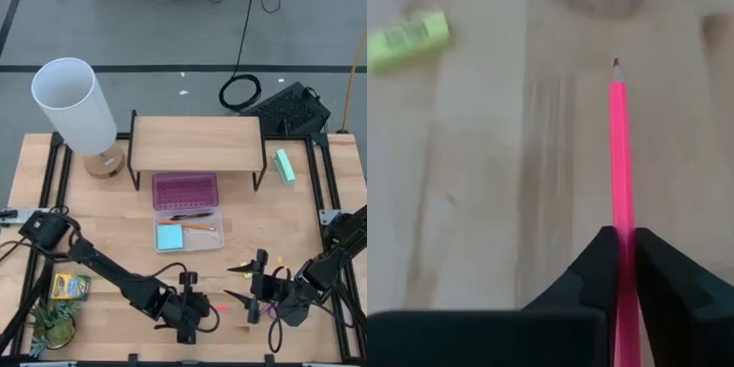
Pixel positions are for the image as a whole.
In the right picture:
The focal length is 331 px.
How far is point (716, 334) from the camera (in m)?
0.048
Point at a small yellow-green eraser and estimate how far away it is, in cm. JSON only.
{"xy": [408, 40], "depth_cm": 17.3}
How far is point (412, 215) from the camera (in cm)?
14.5
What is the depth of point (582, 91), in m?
0.161
